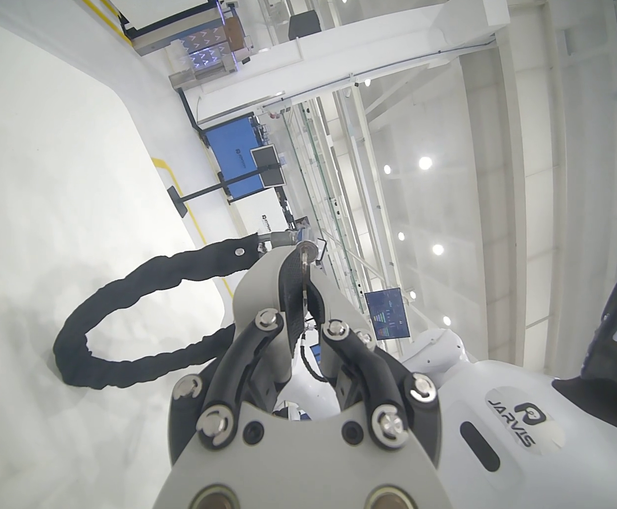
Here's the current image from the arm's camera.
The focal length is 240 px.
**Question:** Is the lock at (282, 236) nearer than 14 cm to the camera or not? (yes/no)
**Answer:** No

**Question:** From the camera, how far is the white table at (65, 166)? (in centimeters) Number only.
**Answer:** 29.6

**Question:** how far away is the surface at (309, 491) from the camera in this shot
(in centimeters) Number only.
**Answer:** 4.5

